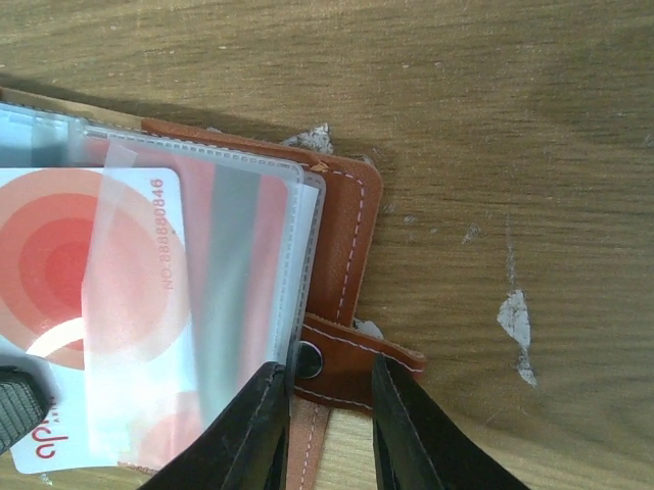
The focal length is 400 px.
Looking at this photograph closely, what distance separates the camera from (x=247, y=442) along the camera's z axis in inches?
2.39

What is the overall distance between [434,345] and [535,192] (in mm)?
40

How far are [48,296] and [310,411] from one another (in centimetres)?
7.3

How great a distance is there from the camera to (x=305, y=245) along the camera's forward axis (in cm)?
8.8

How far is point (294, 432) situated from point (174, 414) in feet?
0.10

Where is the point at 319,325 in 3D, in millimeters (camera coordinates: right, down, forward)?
(-2, 18, 93)

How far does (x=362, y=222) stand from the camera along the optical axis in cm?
8.8

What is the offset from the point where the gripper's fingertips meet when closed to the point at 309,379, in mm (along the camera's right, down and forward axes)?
(-5, -1, 0)

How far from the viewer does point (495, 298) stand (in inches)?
3.47

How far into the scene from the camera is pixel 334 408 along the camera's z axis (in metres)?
0.10

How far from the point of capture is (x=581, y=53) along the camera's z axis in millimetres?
75

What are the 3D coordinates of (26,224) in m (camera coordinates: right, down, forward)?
(-0.074, -0.006, 0.097)

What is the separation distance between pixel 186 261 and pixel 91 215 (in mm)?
26

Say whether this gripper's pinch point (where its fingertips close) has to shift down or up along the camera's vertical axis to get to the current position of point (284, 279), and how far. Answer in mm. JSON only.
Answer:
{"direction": "up", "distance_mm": 26}

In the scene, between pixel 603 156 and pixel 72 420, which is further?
pixel 72 420

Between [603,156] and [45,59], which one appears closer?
[603,156]

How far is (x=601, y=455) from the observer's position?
9.0 centimetres

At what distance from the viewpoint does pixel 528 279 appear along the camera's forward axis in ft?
0.28

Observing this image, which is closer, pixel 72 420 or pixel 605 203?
pixel 605 203

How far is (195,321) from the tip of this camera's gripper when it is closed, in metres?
0.04

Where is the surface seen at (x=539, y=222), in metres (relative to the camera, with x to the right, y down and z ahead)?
(0.044, -0.005, 0.083)

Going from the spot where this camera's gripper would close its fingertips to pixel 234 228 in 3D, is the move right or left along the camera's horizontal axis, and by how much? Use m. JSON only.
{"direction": "left", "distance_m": 0.022}

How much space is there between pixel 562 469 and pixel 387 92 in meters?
0.10

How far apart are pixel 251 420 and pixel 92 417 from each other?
0.07 meters

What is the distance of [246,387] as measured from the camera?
0.08 meters
